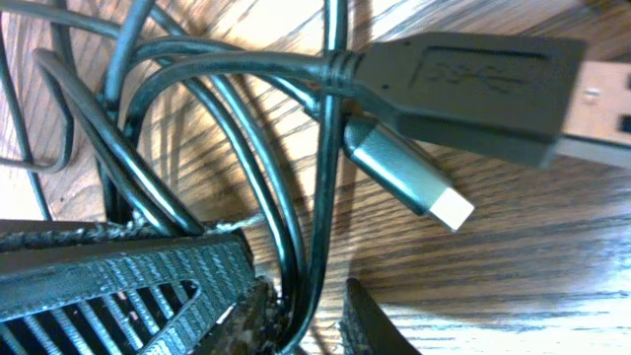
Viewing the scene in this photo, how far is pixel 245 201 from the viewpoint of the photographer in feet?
0.37

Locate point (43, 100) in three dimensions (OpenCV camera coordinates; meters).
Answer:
(-0.137, -0.039, 0.162)

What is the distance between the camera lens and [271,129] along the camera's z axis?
95mm

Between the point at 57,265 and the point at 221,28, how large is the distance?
7.2cm

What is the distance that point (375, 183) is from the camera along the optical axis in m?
0.08

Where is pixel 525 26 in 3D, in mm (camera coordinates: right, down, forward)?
(39, -27, 57)

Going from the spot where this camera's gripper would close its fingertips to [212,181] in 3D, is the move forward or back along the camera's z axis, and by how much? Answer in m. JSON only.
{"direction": "forward", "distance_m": 0.022}

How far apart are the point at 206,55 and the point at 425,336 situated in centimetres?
9.8

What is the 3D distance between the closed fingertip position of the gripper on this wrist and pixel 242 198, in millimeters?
40

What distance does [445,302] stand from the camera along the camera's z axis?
8.6cm

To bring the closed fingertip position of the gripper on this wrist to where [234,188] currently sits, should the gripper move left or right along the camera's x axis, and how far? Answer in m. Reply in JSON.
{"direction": "left", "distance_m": 0.027}

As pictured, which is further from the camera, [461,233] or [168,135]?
[168,135]

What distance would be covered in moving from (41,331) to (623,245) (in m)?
0.12

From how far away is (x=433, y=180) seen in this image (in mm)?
70

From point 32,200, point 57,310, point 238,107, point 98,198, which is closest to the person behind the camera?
point 57,310

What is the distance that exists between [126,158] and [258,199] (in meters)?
0.04

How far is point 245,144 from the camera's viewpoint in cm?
9.5

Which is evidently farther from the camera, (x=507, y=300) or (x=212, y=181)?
(x=212, y=181)

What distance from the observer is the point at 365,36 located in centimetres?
7.2

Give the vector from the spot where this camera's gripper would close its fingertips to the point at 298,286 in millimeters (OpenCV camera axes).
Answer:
(-4, -1, 3)

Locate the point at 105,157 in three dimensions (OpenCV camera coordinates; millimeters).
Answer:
(-59, -5, 90)

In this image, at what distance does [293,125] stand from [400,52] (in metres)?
0.04

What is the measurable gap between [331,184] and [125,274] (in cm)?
5.3

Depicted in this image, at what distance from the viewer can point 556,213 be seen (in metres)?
0.07

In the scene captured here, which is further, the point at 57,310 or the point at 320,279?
the point at 320,279

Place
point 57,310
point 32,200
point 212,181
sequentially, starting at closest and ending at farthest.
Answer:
point 57,310 → point 212,181 → point 32,200

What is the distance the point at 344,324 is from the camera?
3.57 inches
